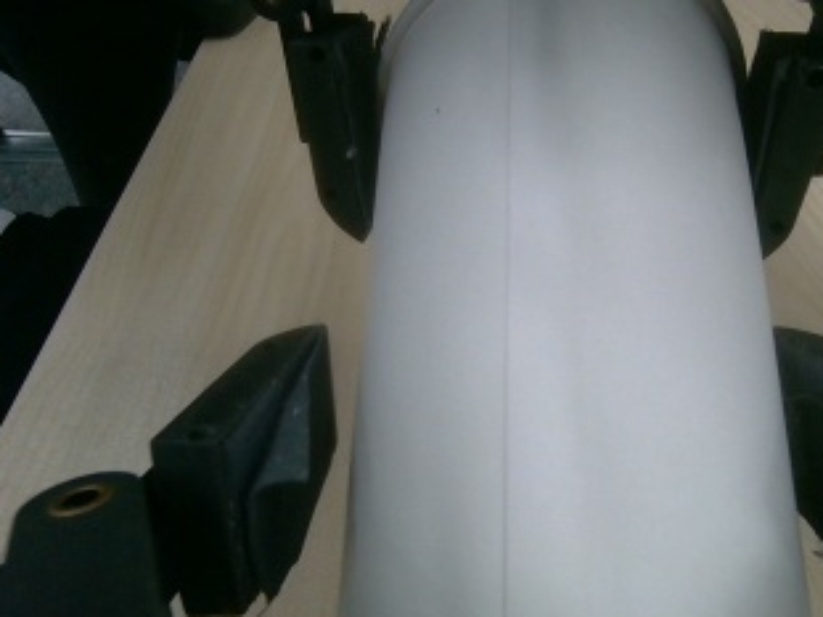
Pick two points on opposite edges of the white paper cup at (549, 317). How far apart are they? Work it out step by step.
Real span ≈ 5.0 cm
Edges: (369, 317), (768, 317)
Span in the image = 768 - 369 = 399 px
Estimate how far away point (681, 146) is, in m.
0.073
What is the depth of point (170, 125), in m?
0.243
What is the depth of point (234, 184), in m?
0.223
